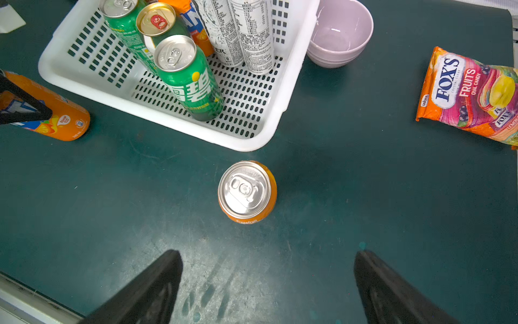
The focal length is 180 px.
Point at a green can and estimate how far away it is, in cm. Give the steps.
Location: (184, 70)
Edge pixels: (172, 91), (208, 64)
Size in pixels = √((208 − 172)² + (91 − 64)²) = 45 px
Physical size ≈ 6.0 cm
Distance = focal length × physical size / size in pixels = 180 × 6.0 / 45 = 24.0 cm
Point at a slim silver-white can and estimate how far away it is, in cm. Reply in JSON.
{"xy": [213, 10], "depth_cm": 24.9}
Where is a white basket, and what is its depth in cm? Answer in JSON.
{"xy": [87, 62], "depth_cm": 29.5}
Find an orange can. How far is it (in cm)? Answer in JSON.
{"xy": [247, 188], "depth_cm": 18.8}
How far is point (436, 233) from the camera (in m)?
0.274
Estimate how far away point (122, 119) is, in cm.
35.3
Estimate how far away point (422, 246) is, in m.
0.271
